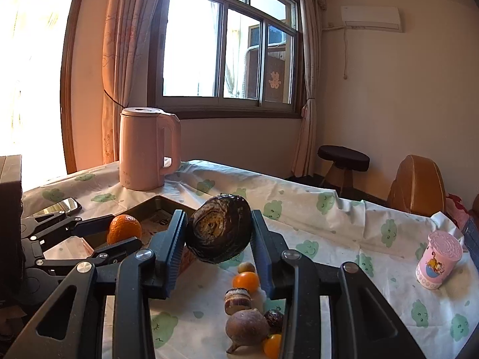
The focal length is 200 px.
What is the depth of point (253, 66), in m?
1.800
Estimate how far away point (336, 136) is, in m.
2.206
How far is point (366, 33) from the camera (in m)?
1.557
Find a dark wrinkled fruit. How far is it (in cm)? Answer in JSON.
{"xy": [219, 233], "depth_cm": 9.8}
